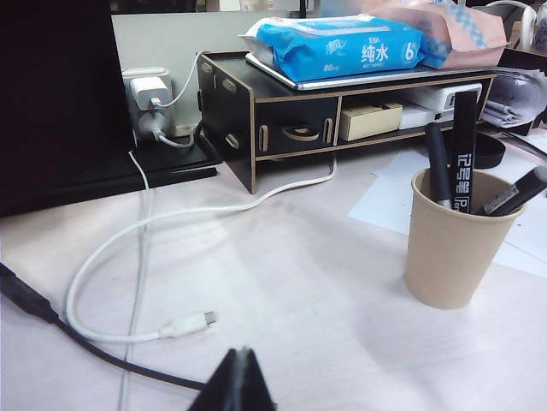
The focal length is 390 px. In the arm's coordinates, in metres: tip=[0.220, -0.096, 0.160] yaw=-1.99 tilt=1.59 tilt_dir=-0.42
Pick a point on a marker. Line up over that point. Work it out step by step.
Marker: at (531, 184)
Spot straight below the gripper: below the image
Error right in the image ≈ 0.155 m
Error up in the image ≈ 0.144 m
Image right, in the arm's axes = (cos(yaw), sin(yaw)) = (cos(-1.99), sin(-1.99)) = (-0.407, -0.913)
Image up, in the arm's axes = (-sin(yaw), cos(yaw)) = (0.913, -0.407)
Move = error right × image right + error up × image up = 0.155 × (-0.407, -0.913) + 0.144 × (0.913, -0.407) = (0.068, -0.200) m
Target = tip + move = (0.220, -0.096) + (0.068, -0.200) = (0.288, -0.296) m
Distance to move = √(0.068² + (-0.200)²) = 0.211 m
Already lined up (within 0.02 m)? 0.211 ≥ 0.02, so no
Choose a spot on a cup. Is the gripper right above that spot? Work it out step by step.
Cup: at (453, 244)
Spot straight below the gripper: below the image
Error right in the image ≈ 0.127 m
Error up in the image ≈ 0.159 m
Image right, in the arm's axes = (cos(yaw), sin(yaw)) = (cos(-1.99), sin(-1.99)) = (-0.407, -0.913)
Image up, in the arm's axes = (-sin(yaw), cos(yaw)) = (0.913, -0.407)
Move = error right × image right + error up × image up = 0.127 × (-0.407, -0.913) + 0.159 × (0.913, -0.407) = (0.093, -0.181) m
Target = tip + move = (0.220, -0.096) + (0.093, -0.181) = (0.313, -0.277) m
Distance to move = √(0.093² + (-0.181)²) = 0.203 m
Lined up (within 0.02 m)? 0.203 ≥ 0.02, so no
